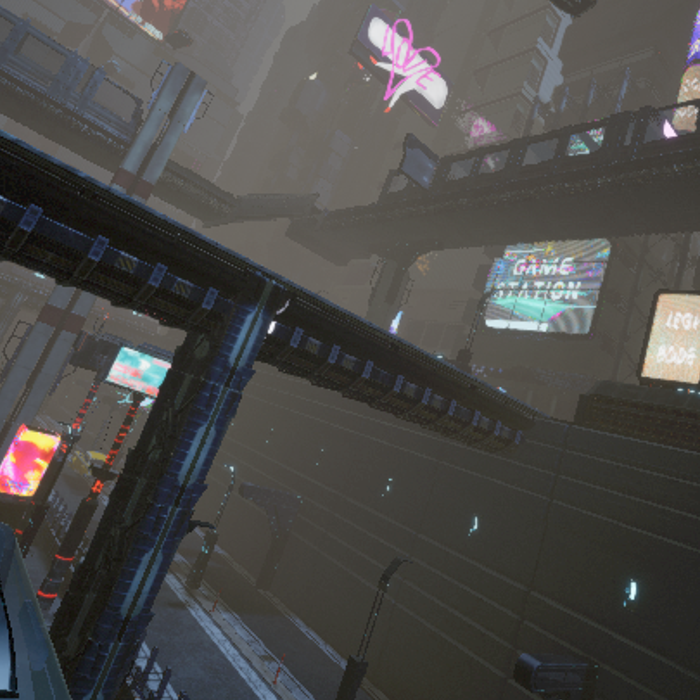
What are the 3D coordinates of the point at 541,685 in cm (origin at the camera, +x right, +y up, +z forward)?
(531, -901, 1551)

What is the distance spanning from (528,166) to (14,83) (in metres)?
29.1

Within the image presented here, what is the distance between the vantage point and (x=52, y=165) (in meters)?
11.9

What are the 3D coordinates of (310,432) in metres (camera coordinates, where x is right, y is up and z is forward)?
(-2.14, -4.73, 34.12)

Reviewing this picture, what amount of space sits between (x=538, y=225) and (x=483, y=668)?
846 inches

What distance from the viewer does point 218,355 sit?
47.6ft

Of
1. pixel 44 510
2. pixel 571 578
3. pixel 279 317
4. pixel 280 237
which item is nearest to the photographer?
pixel 279 317

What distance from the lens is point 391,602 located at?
80.7 ft

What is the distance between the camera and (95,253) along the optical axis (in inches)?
495

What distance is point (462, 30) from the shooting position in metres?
67.7

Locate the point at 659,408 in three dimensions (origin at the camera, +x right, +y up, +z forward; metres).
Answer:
(10.98, -2.05, 18.68)

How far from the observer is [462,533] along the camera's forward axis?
23153mm

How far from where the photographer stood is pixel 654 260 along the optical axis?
36.2m

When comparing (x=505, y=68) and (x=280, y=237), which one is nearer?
(x=505, y=68)

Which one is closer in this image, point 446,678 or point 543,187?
point 446,678

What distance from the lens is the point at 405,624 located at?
23.6m

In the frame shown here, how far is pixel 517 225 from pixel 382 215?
1049 cm

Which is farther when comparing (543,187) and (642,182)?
(543,187)

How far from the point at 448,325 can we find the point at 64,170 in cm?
4137

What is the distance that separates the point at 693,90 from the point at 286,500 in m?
45.0

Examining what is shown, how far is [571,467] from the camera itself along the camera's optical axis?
789 inches

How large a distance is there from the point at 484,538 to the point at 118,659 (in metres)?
13.4

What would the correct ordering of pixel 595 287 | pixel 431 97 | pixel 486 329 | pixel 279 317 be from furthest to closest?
pixel 431 97, pixel 486 329, pixel 595 287, pixel 279 317
